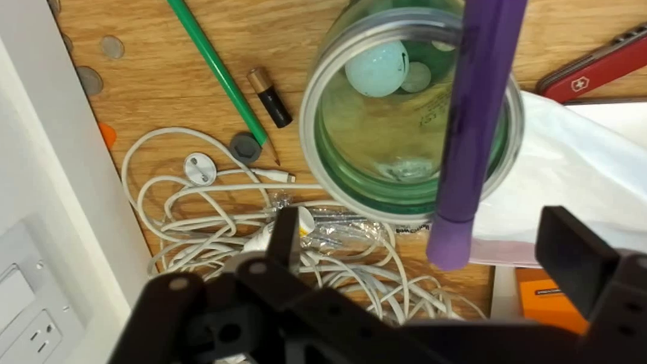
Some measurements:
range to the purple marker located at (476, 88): 13.7 centimeters
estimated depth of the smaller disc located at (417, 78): 31.3 centimeters
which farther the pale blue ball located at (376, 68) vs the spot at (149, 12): the spot at (149, 12)
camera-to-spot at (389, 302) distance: 41.3 centimeters
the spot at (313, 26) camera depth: 31.7 centimeters
